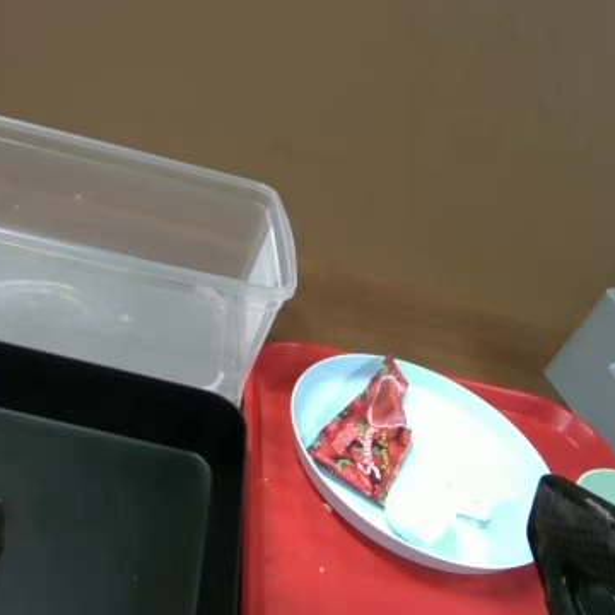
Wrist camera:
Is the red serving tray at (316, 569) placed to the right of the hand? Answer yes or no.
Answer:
yes
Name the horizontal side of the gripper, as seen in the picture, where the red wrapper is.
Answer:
right
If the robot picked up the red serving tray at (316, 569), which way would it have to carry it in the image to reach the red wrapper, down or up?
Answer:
up
